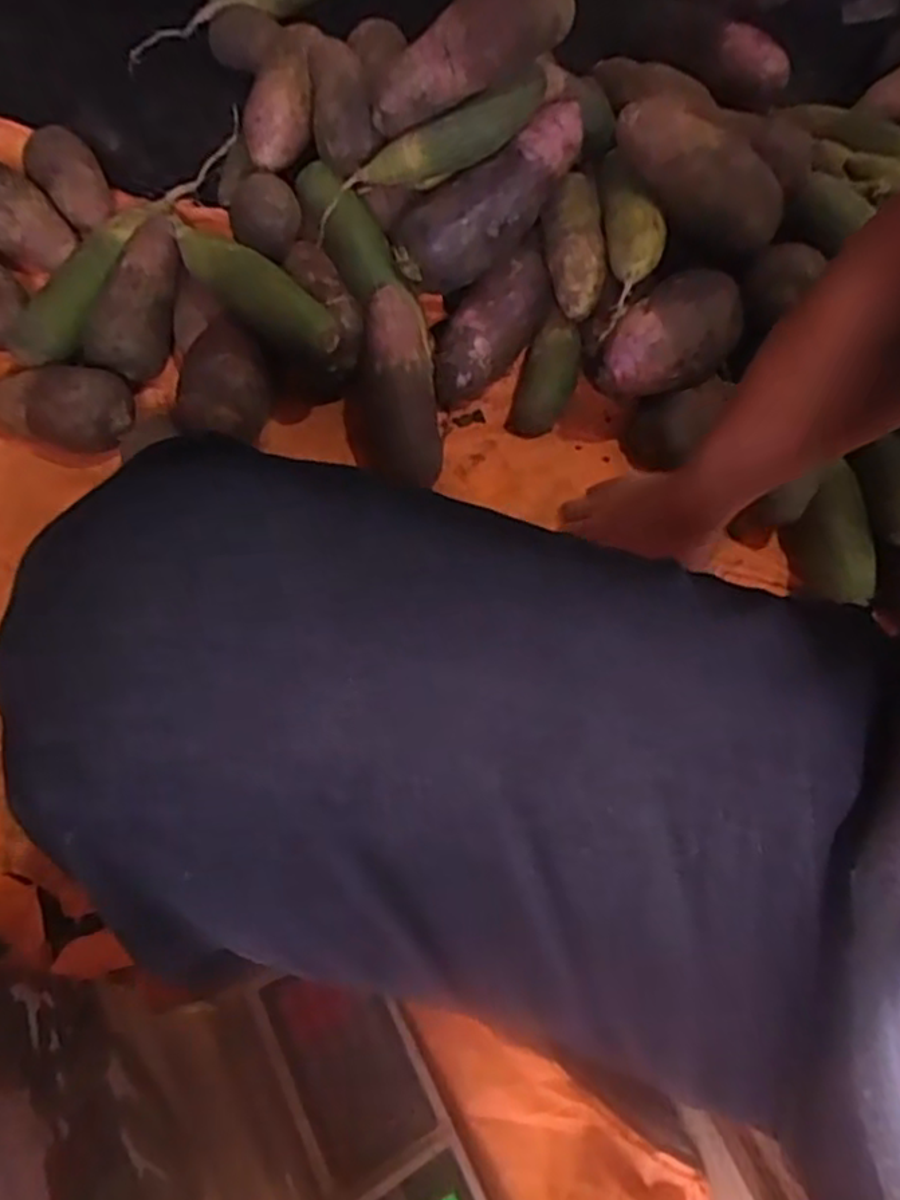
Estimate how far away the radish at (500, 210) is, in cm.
73.8
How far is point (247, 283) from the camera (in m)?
0.696
